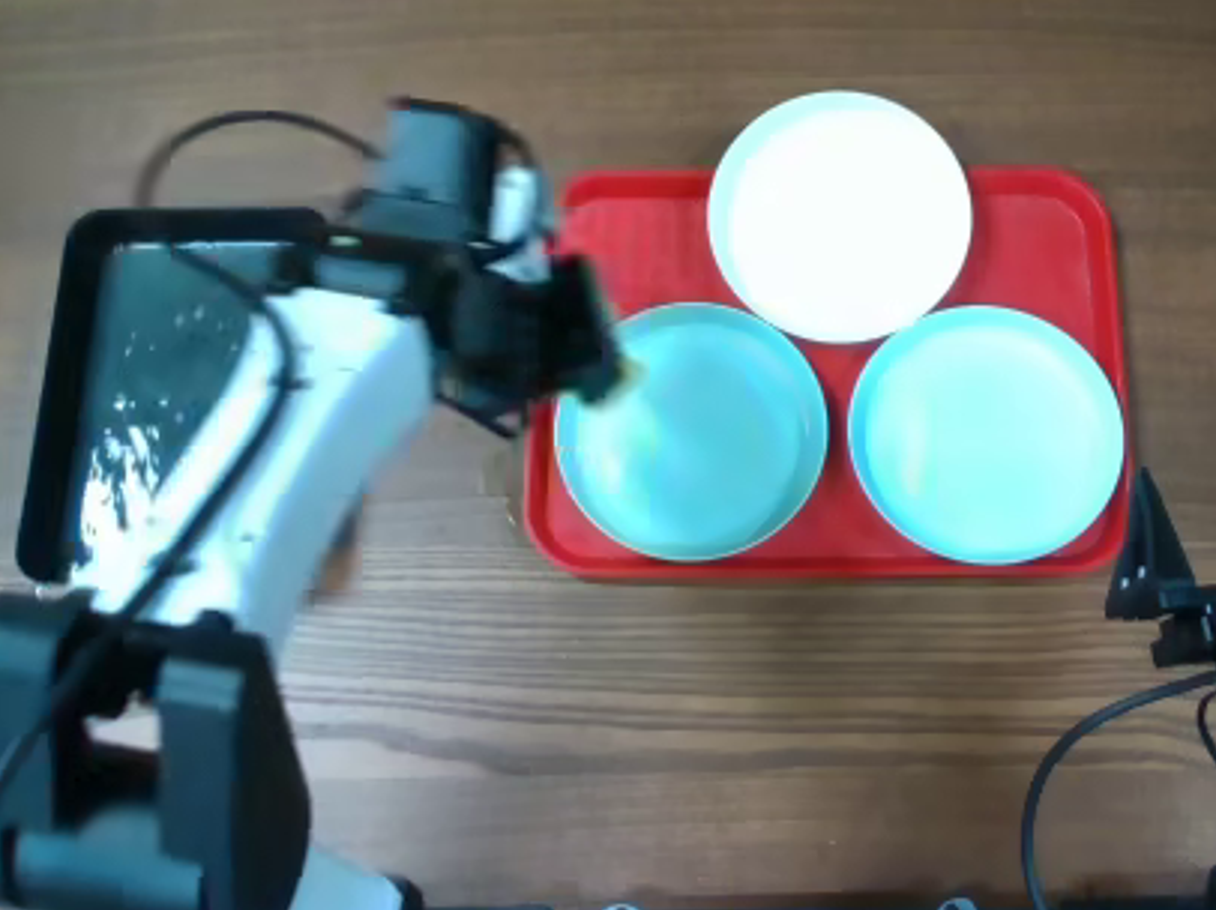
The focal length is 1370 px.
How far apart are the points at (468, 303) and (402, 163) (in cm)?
8.1
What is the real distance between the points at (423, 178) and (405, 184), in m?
0.009
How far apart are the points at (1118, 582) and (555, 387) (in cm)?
32.7
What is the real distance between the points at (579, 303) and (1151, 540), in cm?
32.6
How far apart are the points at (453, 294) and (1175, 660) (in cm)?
41.3
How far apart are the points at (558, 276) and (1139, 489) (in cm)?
33.3
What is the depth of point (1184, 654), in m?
0.70
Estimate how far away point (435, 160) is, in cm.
64.0
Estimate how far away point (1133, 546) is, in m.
0.73
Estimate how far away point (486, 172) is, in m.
0.67
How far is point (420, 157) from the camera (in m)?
0.64
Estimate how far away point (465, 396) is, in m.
0.77
